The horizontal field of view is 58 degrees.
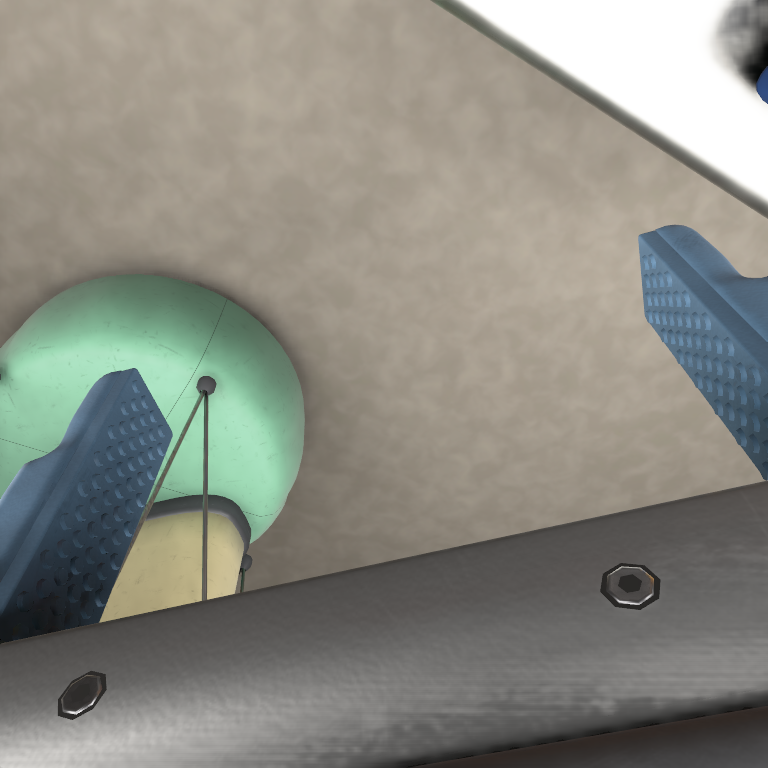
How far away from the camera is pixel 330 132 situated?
40.73 inches

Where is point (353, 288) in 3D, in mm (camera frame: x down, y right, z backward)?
(-163, -52, -1174)

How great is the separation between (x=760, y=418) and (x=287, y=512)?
1.40 m

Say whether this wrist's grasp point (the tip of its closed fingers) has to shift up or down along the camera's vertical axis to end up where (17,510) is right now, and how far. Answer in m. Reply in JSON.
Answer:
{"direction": "down", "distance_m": 0.031}

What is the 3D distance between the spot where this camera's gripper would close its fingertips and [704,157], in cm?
14.1

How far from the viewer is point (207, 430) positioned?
0.97 m

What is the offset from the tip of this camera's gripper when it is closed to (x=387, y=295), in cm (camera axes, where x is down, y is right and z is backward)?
(-14.2, 0.5, -103.0)

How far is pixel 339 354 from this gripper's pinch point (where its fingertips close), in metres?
1.10

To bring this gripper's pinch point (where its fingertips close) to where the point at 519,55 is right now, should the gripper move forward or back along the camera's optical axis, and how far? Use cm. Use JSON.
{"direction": "forward", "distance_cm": 5.8}

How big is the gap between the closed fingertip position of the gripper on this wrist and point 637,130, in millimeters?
128

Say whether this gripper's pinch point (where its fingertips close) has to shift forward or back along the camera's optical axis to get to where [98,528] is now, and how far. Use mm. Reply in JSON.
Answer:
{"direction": "back", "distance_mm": 28}

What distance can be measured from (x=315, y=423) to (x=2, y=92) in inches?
28.74

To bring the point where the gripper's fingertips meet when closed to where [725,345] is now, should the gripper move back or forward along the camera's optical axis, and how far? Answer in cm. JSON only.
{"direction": "back", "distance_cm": 4.7}

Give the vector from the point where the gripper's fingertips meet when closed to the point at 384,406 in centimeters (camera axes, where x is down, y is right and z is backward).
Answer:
(5.2, 0.0, -115.6)

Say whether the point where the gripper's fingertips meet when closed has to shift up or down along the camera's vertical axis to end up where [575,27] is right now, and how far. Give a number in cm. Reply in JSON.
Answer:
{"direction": "up", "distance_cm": 9.5}

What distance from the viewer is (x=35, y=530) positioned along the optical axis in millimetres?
112

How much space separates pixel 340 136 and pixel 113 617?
765mm

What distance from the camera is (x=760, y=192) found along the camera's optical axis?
0.754 feet

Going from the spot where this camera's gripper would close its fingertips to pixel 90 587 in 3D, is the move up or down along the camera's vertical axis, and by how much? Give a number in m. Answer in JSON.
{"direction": "down", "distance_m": 0.044}

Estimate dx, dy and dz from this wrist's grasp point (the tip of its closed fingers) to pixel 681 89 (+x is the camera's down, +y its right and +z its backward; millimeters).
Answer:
(-81, 91, -59)
